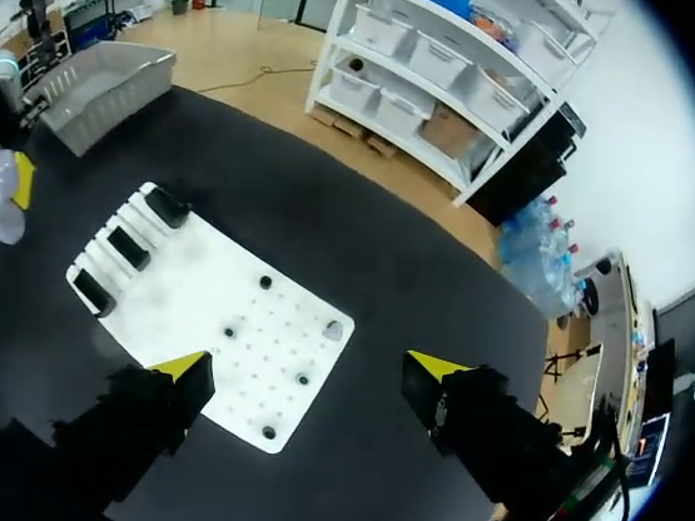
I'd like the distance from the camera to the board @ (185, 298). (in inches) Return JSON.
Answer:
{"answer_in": 8.5}
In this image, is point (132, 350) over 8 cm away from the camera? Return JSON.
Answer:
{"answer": true}
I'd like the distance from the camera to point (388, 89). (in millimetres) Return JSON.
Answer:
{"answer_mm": 1249}
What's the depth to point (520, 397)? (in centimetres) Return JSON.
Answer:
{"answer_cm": 31.4}
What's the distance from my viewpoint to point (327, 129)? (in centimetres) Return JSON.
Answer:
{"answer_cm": 152.0}
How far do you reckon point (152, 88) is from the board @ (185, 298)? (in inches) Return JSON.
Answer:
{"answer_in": 14.8}
